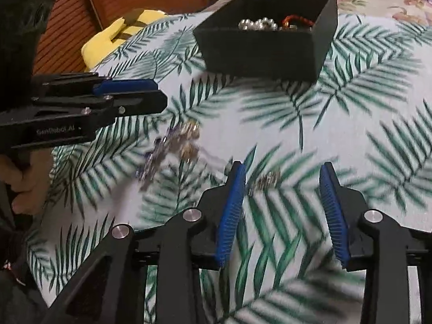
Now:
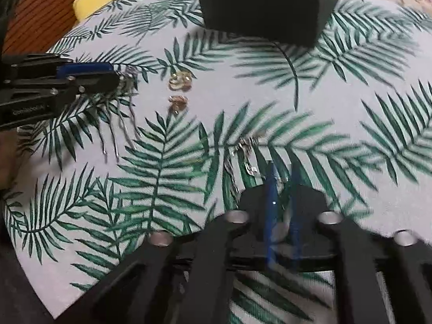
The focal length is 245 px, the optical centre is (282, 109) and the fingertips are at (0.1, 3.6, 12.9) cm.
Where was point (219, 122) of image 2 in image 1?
[229, 170]
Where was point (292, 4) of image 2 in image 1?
[287, 42]
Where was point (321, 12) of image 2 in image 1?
[318, 46]
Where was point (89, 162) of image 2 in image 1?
[110, 212]
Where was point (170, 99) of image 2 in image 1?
[180, 150]
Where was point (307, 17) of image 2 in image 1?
[304, 53]
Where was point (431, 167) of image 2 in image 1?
out of view
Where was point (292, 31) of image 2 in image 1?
[291, 68]
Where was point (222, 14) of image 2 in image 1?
[223, 58]
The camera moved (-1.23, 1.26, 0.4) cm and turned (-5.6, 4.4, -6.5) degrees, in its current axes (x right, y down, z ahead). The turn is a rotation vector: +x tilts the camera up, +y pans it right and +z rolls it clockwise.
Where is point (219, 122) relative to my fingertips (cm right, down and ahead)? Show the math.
Match in image 1: (229, 170)
Lens distortion: too large to triangulate
Estimated depth ≈ 17.0 cm
Right of the camera = (x - centre x) * depth / focal length = (219 - 282) * 17.0 / 245 = -4.4 cm
Down from the camera = (y - centre y) * depth / focal length = (122 - 109) * 17.0 / 245 = 0.9 cm
From the fingertips = (right, down, depth) - fingertips = (-4.4, 0.9, 17.0) - (0.1, 3.6, 12.9) = (-4.5, -2.7, 4.1) cm
Between the fingers? no
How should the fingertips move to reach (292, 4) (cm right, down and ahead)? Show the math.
Match in image 1: (287, 42)
Lens distortion: small
With the camera's turn undone = (287, 42) rotated by (5.6, -4.4, 6.5) degrees = (277, 15)
Disparity in x = 277 - 292 = -15 px
Pixels from centre = 277 - 282 = -5 px
Depth = (focal length * move right - pixels from centre * move ahead) / disparity = (245 * (-1.23) - (-5) * 0.4) / (-15) = (-301.35 - (-2)) / (-15) = -299.35 / (-15) = 20.0 cm
Right of the camera ≈ 0.9 cm
Down from the camera ≈ -9.1 cm
From the fingertips = (right, down, depth) - fingertips = (0.9, -9.1, 20.0) - (0.1, 3.6, 12.9) = (0.8, -12.7, 7.1) cm
Between the fingers? no
